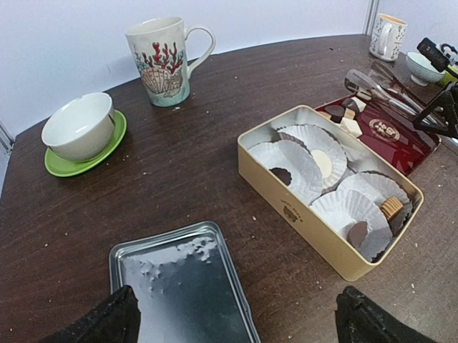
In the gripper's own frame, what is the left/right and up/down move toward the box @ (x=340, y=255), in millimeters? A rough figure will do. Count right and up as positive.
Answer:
91, -53
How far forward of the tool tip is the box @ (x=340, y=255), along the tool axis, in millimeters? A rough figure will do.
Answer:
84
